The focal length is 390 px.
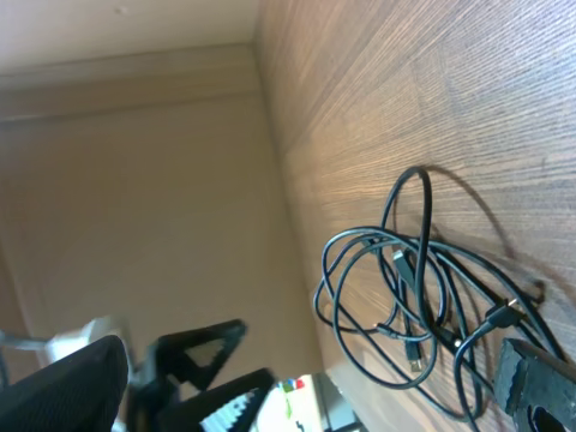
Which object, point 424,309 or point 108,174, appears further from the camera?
point 108,174

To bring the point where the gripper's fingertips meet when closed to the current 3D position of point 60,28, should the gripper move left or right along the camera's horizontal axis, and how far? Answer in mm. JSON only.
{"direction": "left", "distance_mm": 392}

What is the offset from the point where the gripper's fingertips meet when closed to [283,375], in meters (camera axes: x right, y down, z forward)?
(-0.015, 0.343, 0.832)

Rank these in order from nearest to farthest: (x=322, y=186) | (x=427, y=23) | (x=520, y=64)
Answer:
(x=520, y=64)
(x=427, y=23)
(x=322, y=186)

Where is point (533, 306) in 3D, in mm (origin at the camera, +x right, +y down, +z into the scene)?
(147, 54, 221)

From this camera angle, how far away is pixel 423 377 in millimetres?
374

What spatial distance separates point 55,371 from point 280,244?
83.5cm

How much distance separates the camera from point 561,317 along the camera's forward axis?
0.667ft

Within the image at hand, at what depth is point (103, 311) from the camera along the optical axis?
0.871 m

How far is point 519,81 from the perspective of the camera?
7.74 inches

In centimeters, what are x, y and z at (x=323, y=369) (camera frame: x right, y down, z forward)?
(8.8, 37.2, 94.0)

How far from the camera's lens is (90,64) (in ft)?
2.705

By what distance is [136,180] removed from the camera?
2.825 feet

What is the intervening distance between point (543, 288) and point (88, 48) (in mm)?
853

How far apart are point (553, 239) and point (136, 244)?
2.697 ft

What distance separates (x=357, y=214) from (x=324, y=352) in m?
0.526

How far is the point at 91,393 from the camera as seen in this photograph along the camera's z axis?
0.084 metres

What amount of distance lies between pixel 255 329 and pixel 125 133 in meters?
0.517

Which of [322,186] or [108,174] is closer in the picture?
[322,186]

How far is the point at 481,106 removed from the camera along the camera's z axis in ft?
0.747

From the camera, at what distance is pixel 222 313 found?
898 millimetres

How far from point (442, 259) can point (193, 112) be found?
2.302 feet

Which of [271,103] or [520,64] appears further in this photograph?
[271,103]

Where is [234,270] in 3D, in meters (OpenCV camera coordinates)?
(-0.119, 0.124, 0.896)

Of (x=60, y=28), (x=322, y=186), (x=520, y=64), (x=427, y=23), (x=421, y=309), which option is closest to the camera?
(x=520, y=64)

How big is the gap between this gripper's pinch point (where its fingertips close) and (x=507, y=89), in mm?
191

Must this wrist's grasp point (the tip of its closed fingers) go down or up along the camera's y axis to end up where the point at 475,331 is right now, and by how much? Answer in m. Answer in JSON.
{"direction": "down", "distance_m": 0.044}
